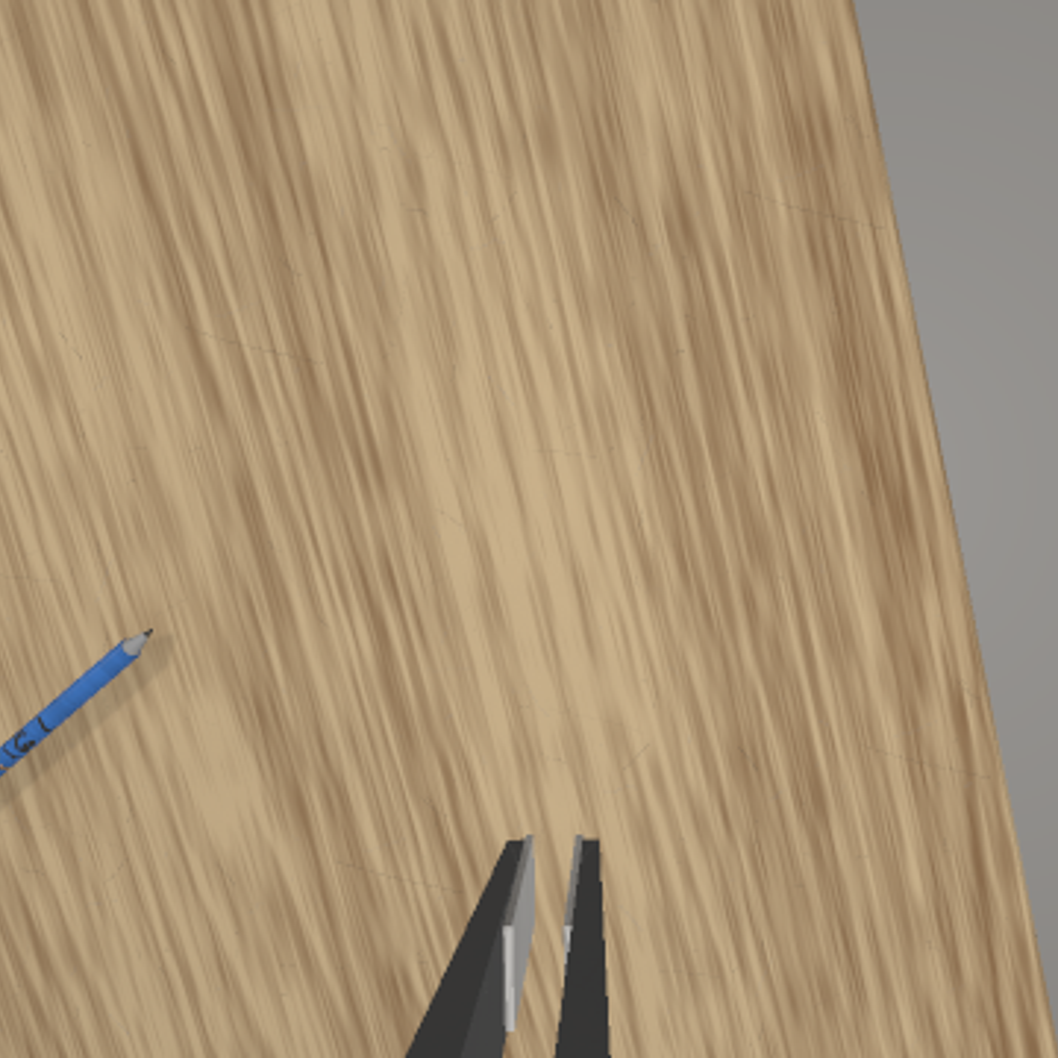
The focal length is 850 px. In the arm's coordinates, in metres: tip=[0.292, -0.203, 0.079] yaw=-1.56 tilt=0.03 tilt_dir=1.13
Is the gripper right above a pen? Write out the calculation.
Pen: at (30, 736)
Spot straight below the gripper: (612, 620)
Gap right in the picture ≈ -0.188 m
Gap up in the picture ≈ -0.037 m
Picture right, in the arm's axes = (cos(yaw), sin(yaw)) = (cos(-1.56), sin(-1.56)) = (0.011, -1.000)
Picture up, in the arm's axes = (-sin(yaw), cos(yaw)) = (1.000, 0.011)
Move = gap right · picture right + gap up · picture up = -0.188 · (0.011, -1.000) + (-0.037) · (1.000, 0.011) = (-0.039, 0.188) m
Goal = tip + move = (0.292, -0.203) + (-0.039, 0.188) = (0.253, -0.015) m
Distance to move = √((-0.039)² + 0.188²) = 0.192 m
Lined up (within 0.02 m)? 0.192 ≥ 0.02, so no
